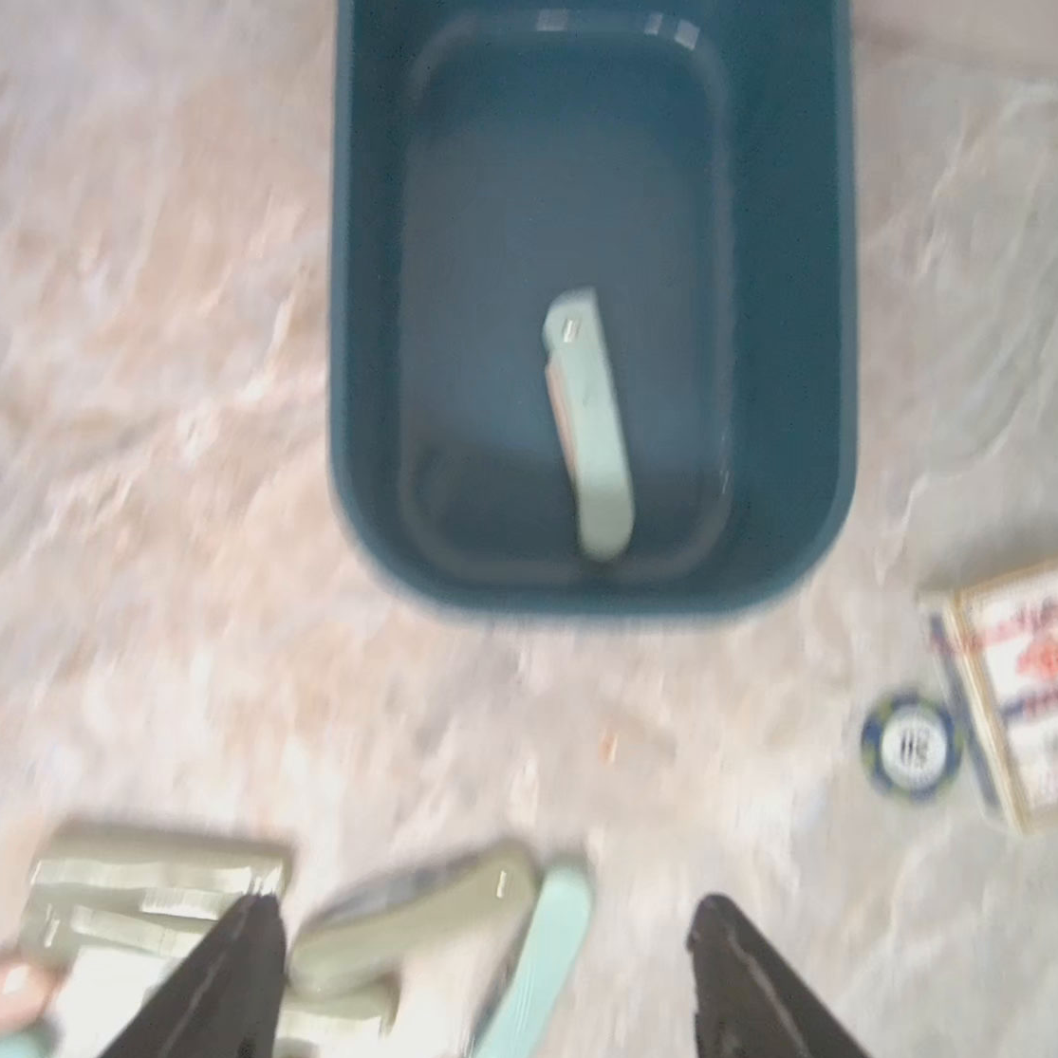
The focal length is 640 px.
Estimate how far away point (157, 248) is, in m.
0.273
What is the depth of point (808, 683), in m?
0.264
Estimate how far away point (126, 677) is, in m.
0.262
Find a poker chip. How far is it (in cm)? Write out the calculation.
Pixel: (915, 747)
Edges: (864, 726), (959, 770)
Size in the image = √((959 - 864)² + (770 - 726)²) = 105 px
True size ≈ 4.1 cm
Distance = focal length · true size / size in the image = 640 · 4.1 / 105 = 25.0 cm
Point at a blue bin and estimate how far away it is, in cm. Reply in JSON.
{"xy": [592, 114], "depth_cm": 27.2}
